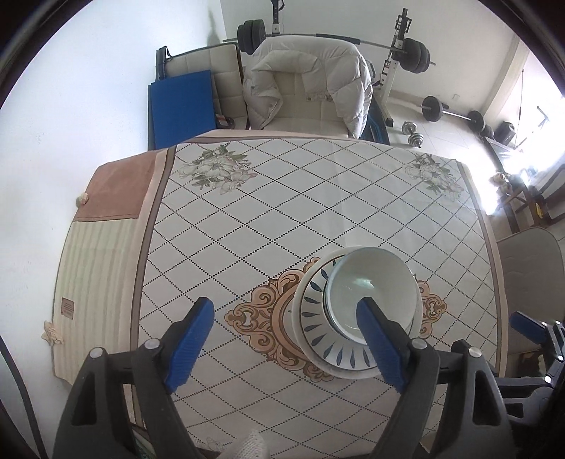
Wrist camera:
| farther from lens, the point at (x=272, y=400) or the point at (x=141, y=93) | the point at (x=141, y=93) |
| which nearer the point at (x=340, y=234) or the point at (x=307, y=387) | the point at (x=307, y=387) |
| nearer the camera, the point at (x=297, y=161) or the point at (x=136, y=341) | the point at (x=136, y=341) |
| lens-to-point at (x=168, y=185) distance | 44.8 cm |
